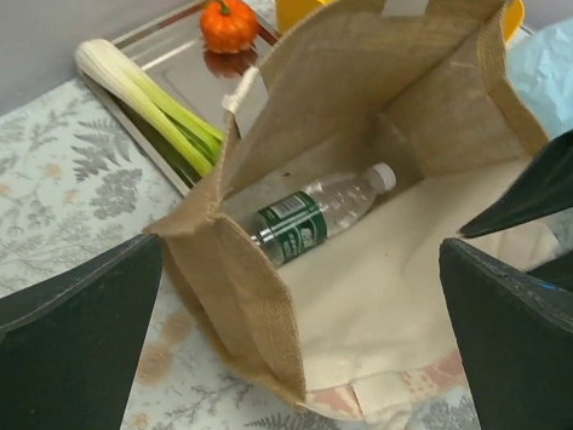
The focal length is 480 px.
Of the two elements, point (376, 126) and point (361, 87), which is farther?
point (376, 126)

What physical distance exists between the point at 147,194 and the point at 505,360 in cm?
50.8

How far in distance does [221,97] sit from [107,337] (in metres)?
0.551

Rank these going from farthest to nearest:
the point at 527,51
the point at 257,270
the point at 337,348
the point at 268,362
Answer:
the point at 527,51, the point at 337,348, the point at 268,362, the point at 257,270

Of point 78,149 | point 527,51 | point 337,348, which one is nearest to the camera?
point 337,348

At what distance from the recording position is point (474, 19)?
38.9cm

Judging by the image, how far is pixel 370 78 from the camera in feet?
1.545

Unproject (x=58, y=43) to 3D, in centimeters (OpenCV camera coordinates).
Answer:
(-29.1, -22.0, 60.1)

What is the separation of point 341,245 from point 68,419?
1.423 feet

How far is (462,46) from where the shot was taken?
0.413m

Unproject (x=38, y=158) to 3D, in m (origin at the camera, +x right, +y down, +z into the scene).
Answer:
(-0.297, -0.069, 0.573)

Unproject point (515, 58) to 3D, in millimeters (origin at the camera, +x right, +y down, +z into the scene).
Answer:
(239, -163, 477)

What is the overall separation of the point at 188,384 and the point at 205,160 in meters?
0.243

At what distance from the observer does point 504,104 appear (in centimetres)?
37.8

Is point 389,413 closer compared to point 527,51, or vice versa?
point 389,413

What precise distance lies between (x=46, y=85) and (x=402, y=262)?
50.3cm

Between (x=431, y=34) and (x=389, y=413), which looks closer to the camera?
(x=389, y=413)

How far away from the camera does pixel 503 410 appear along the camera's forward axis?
0.103 meters

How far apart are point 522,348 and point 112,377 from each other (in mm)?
92

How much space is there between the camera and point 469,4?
37.1 cm

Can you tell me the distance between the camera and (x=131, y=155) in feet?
1.909

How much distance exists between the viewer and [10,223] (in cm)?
53.5

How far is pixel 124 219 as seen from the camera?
1.787 ft
